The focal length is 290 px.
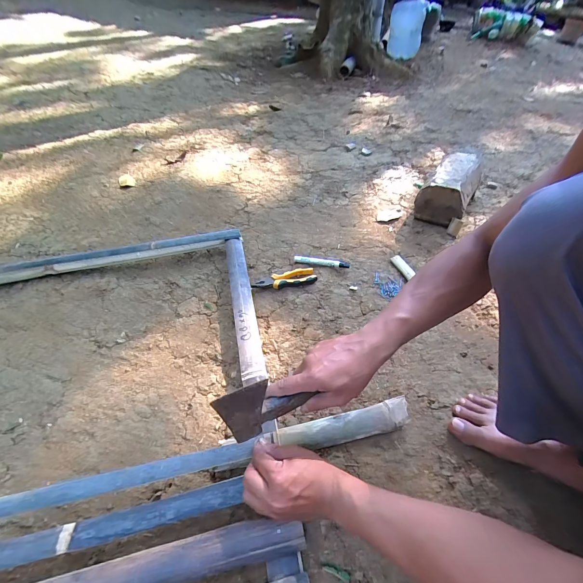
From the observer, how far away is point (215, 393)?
1.768 ft

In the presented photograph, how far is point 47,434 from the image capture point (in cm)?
50.1

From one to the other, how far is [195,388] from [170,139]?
1302mm

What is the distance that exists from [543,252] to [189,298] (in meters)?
0.637

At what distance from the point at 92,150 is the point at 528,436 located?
5.530 feet

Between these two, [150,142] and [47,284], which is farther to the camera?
[150,142]

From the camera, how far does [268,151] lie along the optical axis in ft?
4.131

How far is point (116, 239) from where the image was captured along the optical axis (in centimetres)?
86.9

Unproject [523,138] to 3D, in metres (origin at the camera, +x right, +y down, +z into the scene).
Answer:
(1.077, -0.708, 1.357)

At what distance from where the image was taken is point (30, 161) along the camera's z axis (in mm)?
1213

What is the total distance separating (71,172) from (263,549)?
1392 mm

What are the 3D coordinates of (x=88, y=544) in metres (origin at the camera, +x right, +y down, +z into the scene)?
(-0.256, 0.320, 0.370)

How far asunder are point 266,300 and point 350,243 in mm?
316

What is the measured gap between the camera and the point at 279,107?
1.643 meters

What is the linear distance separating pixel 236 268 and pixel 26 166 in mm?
1154

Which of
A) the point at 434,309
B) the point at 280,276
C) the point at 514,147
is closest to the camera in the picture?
the point at 434,309

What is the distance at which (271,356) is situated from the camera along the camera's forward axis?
0.587m

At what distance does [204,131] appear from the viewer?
1.459 meters

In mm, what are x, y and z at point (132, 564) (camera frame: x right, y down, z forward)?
(-192, 330, 354)

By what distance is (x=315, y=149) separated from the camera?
126.6 centimetres

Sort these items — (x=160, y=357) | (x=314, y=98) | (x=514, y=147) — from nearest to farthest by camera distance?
(x=160, y=357), (x=514, y=147), (x=314, y=98)

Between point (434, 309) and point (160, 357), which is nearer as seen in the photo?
point (434, 309)
